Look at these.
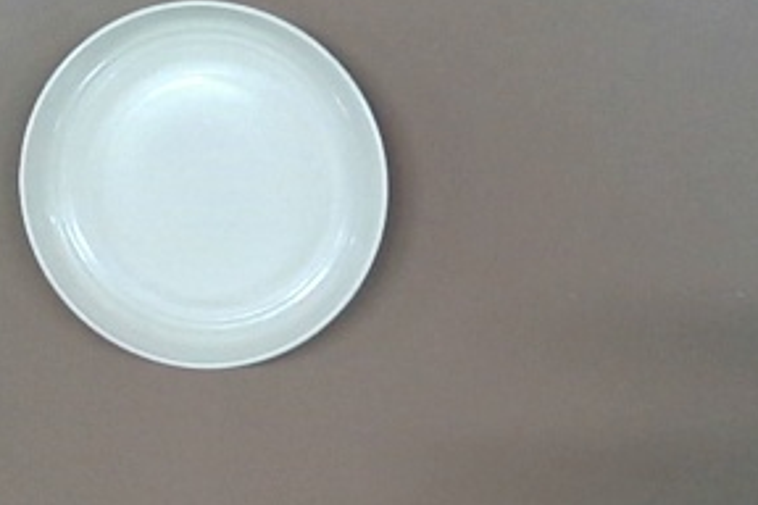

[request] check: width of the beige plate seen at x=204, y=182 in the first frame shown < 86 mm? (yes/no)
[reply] No.
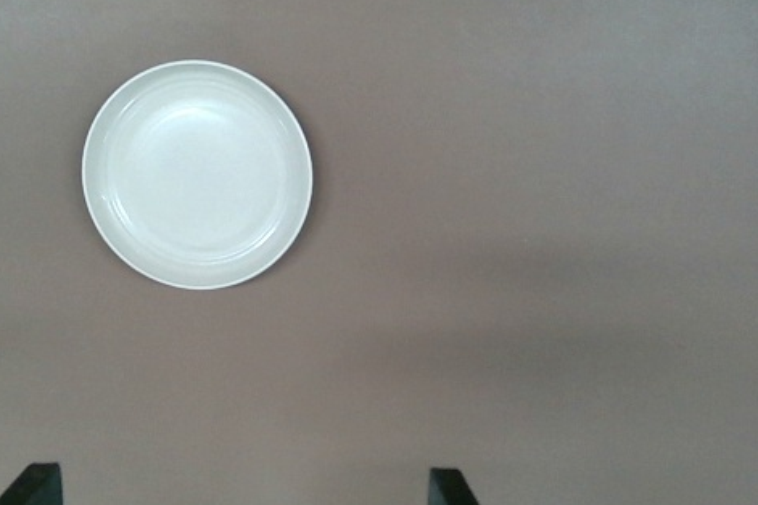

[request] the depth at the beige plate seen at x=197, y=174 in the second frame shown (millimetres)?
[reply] 558 mm, roughly.
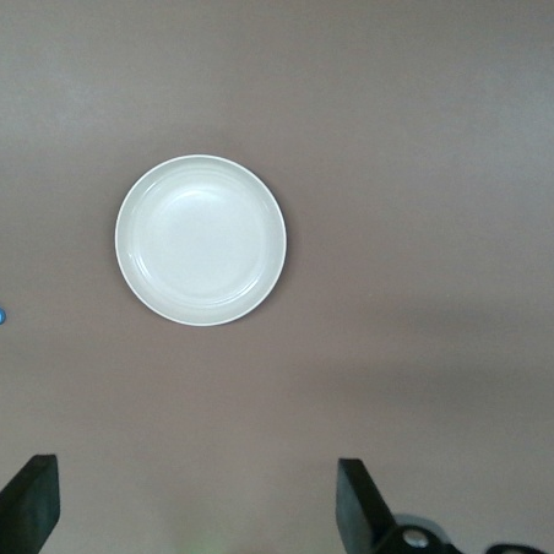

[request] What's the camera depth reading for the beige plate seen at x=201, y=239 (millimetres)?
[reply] 569 mm or so.
